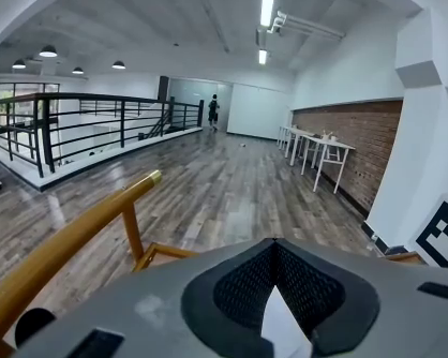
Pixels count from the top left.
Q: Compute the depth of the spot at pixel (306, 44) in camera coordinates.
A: Depth: 285.2 centimetres.
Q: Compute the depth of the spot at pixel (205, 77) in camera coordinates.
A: Depth: 512.0 centimetres.
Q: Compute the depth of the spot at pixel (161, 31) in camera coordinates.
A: Depth: 419.1 centimetres.
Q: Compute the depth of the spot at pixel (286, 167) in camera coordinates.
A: Depth: 306.3 centimetres.
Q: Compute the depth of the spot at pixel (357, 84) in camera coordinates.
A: Depth: 150.3 centimetres.
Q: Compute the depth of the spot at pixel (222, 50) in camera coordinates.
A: Depth: 471.1 centimetres.
